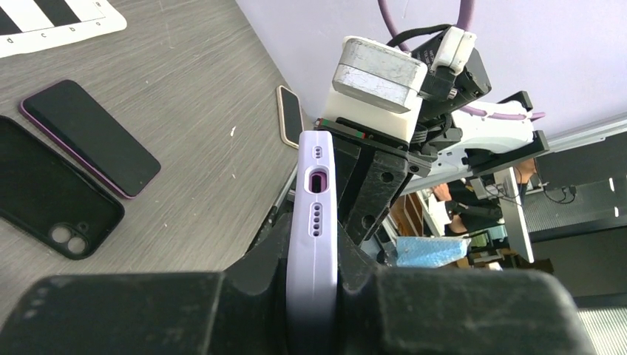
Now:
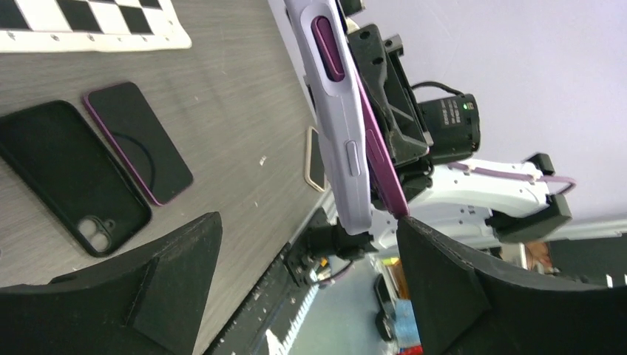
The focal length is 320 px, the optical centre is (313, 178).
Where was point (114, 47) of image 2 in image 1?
[39, 45]
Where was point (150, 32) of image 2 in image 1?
[76, 20]
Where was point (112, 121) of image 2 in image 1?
[57, 125]
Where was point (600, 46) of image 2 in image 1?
out of view
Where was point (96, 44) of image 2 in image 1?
[18, 45]
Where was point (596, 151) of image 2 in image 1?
[572, 59]
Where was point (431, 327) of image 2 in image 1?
on the gripper
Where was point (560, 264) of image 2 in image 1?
[548, 177]
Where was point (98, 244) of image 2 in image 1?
[76, 247]
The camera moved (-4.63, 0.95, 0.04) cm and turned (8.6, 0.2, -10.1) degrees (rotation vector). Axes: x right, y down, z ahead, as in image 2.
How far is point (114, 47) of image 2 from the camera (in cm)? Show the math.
Match in image 1: (39, 45)
Lens distortion: small
Without the rotation = (39, 45) rotated by (-8.6, -0.2, 10.1) degrees = (75, 55)
Parallax in x = 75 - 114 = -39 px
Pixels from centre = 75 - 313 = -238 px
Depth = (focal length × move right - pixels from centre × move ahead) / parallax = (320 × (-4.63) - (-238) × 0.04) / (-39) = (-1481.6 - (-9.52)) / (-39) = -1472.08 / (-39) = 37.7 cm
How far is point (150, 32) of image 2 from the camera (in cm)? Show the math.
Match in image 1: (76, 20)
Lens distortion: small
Without the rotation = (76, 20) rotated by (-8.6, -0.2, 10.1) degrees = (116, 40)
Parallax in x = 116 - 150 = -34 px
Pixels from centre = 116 - 313 = -197 px
Depth = (focal length × move right - pixels from centre × move ahead) / parallax = (320 × (-4.63) - (-197) × 0.04) / (-34) = (-1481.6 - (-7.88)) / (-34) = -1473.72 / (-34) = 43.3 cm
